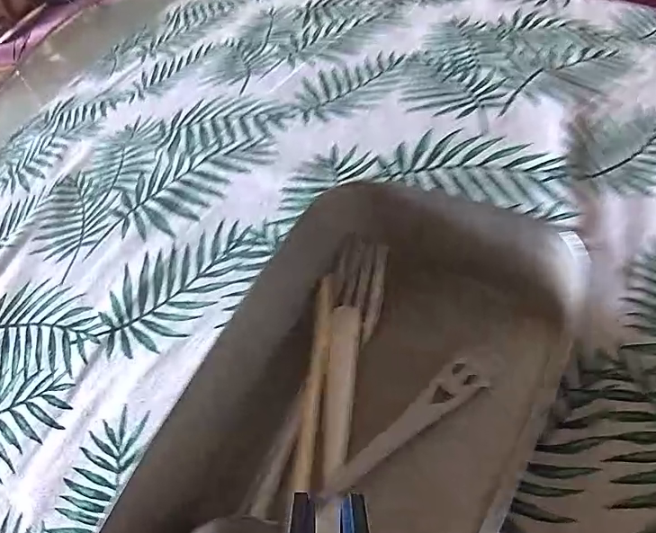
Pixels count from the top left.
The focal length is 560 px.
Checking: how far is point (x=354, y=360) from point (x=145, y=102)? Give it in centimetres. 36.2
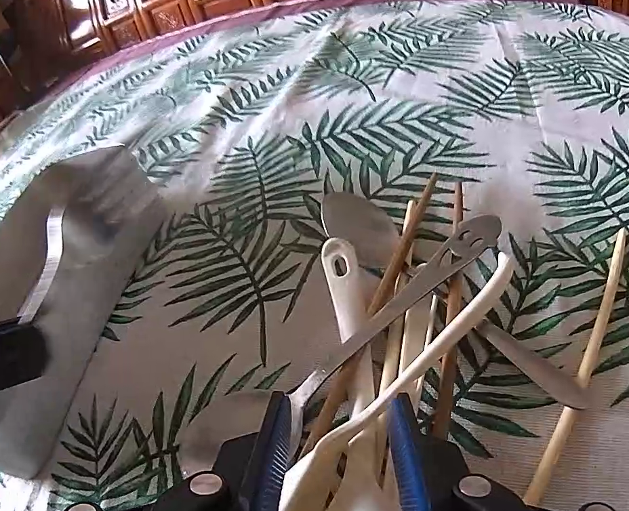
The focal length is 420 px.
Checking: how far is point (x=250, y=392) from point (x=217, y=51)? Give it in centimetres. 48.1
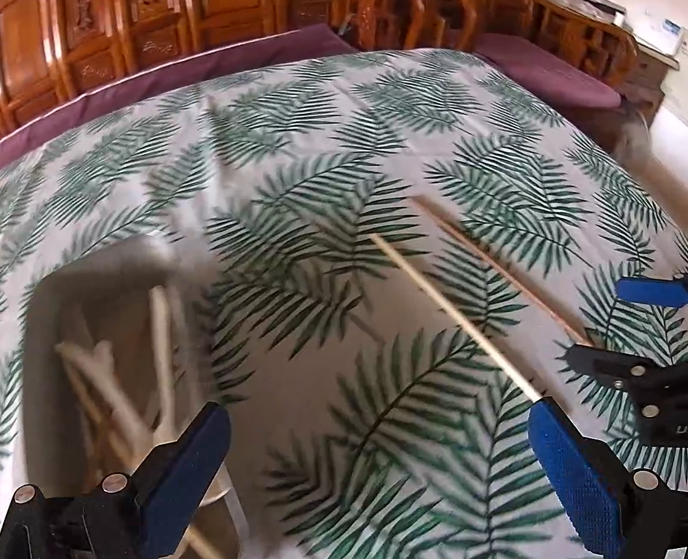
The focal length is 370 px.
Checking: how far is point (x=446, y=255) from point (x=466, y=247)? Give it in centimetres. 2.0
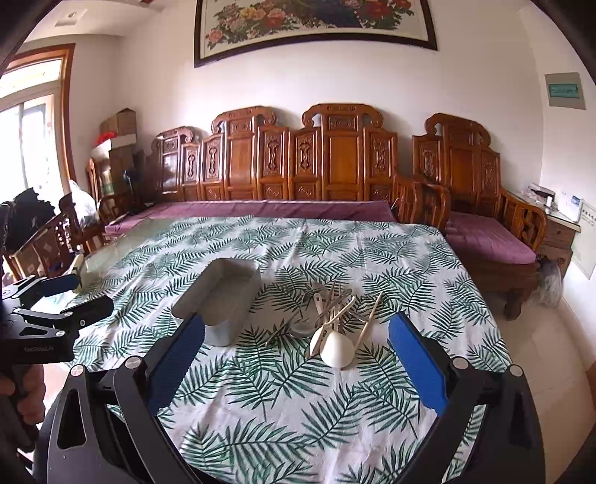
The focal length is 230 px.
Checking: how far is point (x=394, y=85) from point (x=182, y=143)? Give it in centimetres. 166.1
